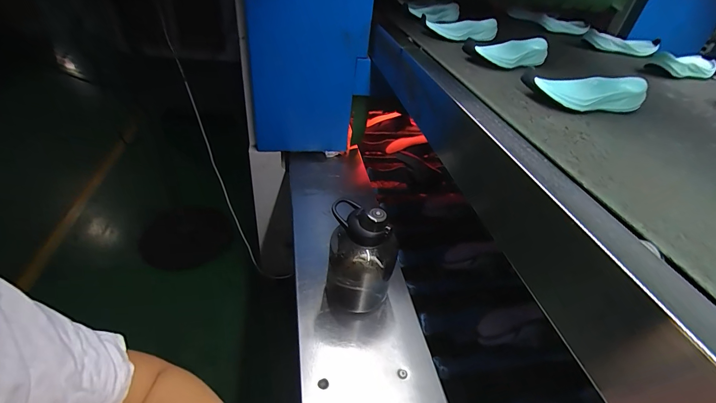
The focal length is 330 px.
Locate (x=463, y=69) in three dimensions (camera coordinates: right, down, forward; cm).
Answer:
(19.2, -24.0, 60.6)

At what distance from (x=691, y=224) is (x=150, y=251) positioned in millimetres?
2264

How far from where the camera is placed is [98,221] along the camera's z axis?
1.867 meters

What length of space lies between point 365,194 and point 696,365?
82.6 centimetres

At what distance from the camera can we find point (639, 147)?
1.394ft

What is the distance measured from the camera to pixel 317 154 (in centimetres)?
110.9

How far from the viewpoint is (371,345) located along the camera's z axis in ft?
2.037

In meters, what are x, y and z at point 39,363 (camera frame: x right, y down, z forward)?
(-0.197, 0.100, 0.206)

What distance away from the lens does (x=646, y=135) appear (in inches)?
18.27

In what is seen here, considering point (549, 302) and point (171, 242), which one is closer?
point (549, 302)

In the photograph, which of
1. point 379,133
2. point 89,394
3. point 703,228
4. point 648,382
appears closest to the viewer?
point 89,394

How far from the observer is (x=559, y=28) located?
1041 mm

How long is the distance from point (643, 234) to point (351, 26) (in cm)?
90.2

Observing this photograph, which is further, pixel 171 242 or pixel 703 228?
pixel 171 242

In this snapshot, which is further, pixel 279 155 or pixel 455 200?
pixel 279 155

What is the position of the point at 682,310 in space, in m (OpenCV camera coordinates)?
(0.212, 0.071, 0.217)

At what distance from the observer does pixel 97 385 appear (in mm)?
246

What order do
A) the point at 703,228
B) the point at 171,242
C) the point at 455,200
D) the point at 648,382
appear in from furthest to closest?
the point at 171,242 → the point at 455,200 → the point at 648,382 → the point at 703,228

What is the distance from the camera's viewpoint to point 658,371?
19.21 inches

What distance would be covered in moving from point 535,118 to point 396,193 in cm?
75.8

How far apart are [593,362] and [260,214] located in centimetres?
107.8

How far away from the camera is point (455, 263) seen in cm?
84.3

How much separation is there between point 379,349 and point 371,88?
0.760 m
